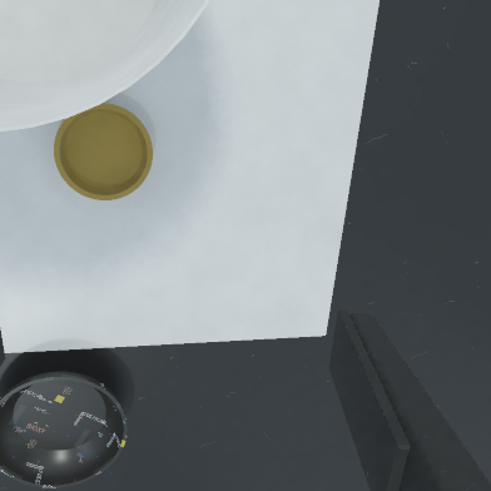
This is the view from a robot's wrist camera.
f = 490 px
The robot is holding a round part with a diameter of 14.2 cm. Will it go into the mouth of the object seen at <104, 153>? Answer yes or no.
No
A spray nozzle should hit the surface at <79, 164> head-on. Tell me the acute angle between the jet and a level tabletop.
Roughly 90 degrees
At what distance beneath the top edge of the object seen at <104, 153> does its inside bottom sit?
Roughly 1.1 cm
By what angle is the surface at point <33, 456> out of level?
Roughly 47 degrees
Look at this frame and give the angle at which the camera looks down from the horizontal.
Roughly 64 degrees
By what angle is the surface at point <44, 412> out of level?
Roughly 0 degrees
